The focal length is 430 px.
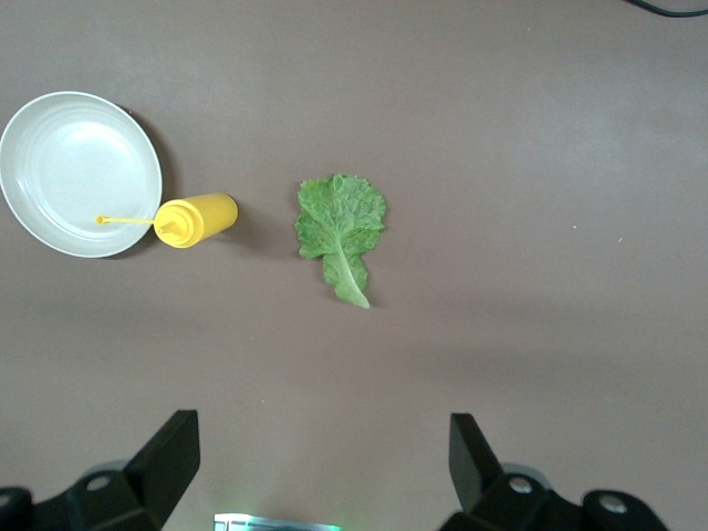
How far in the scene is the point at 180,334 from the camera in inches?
23.25

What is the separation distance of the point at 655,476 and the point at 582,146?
0.51m

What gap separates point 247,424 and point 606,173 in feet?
1.96

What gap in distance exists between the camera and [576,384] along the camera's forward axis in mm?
607

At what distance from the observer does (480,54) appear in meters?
0.51

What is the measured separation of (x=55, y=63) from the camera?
0.51m

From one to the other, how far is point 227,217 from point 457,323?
331mm

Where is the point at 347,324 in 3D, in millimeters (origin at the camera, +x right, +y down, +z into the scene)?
(-12, 78, 588)

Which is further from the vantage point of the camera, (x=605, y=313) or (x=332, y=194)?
(x=605, y=313)

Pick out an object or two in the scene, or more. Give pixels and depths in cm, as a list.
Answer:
- green lettuce leaf (342, 227): 53.8 cm

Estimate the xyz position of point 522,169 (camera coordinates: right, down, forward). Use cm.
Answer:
(21.1, -12.5, 54.3)

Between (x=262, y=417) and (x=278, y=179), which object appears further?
(x=262, y=417)

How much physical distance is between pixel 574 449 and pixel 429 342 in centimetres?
28.0

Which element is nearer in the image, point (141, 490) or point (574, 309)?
point (141, 490)

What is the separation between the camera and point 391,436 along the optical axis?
0.62m

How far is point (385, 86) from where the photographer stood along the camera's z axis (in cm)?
52.1

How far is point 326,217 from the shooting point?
536mm

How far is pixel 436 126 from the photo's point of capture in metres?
0.53
